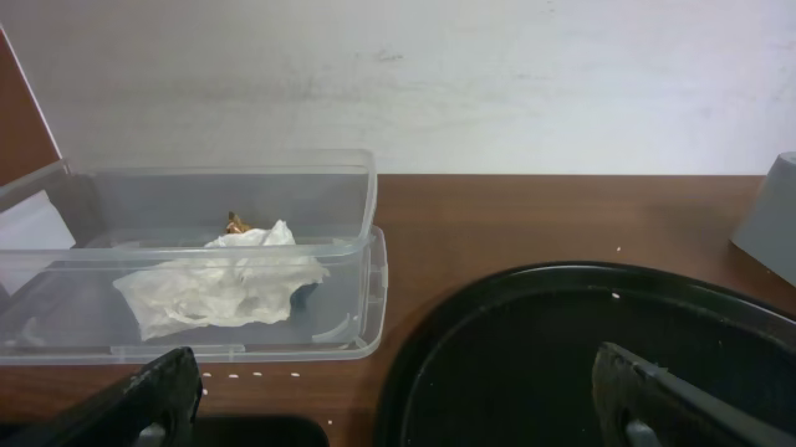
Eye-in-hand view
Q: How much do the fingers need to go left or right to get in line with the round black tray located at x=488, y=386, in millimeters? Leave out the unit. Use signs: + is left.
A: -63
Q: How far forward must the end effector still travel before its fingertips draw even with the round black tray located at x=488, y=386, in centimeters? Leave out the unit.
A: 13.4
